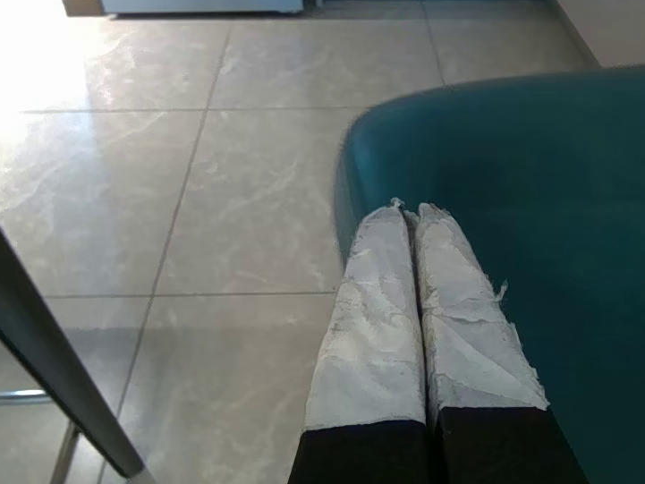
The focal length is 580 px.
Input: Along the viewing direction, how far away is the point at (x=174, y=221)?
Output: About 1.18m
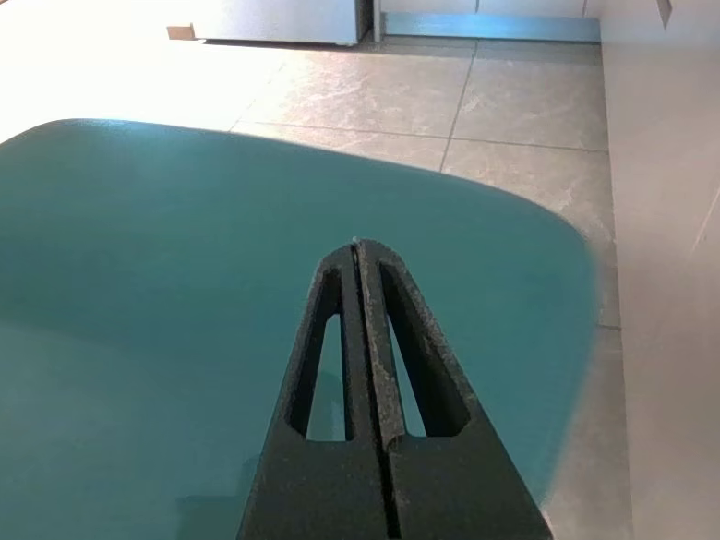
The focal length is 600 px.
Input: Along the viewing direction, how far away is the point at (x=458, y=272)?
Output: About 0.27m
